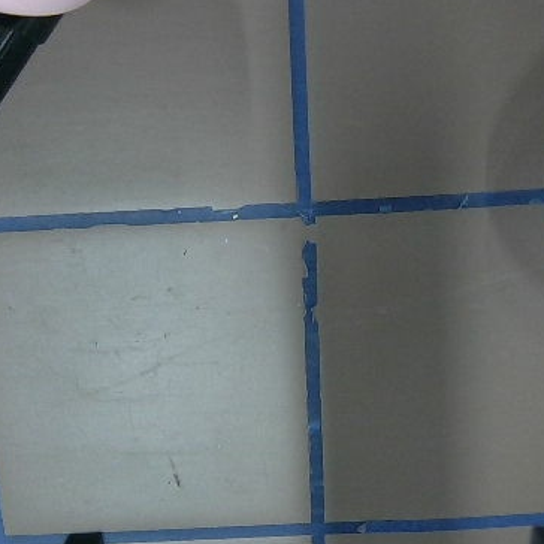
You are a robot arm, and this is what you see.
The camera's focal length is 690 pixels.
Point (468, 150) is 0.0 in above the tabletop.
